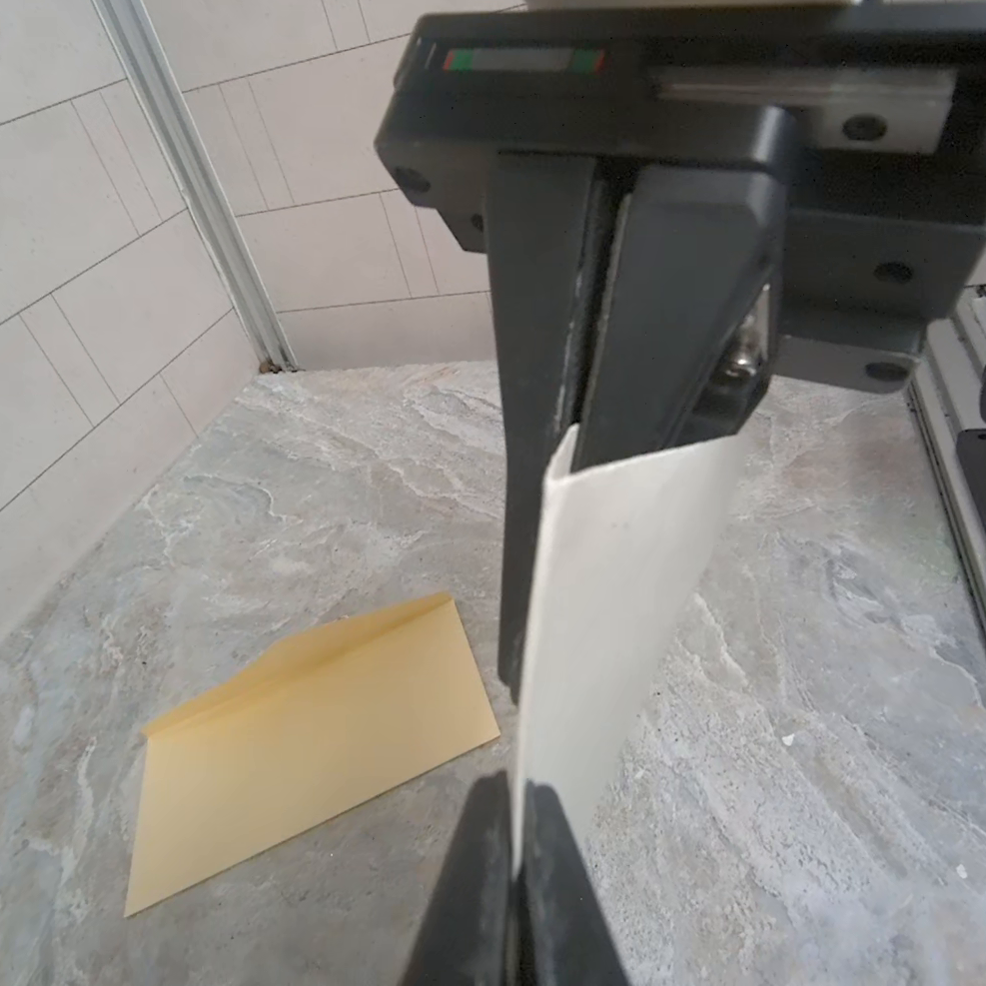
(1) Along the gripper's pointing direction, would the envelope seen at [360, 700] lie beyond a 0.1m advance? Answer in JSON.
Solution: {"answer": true}
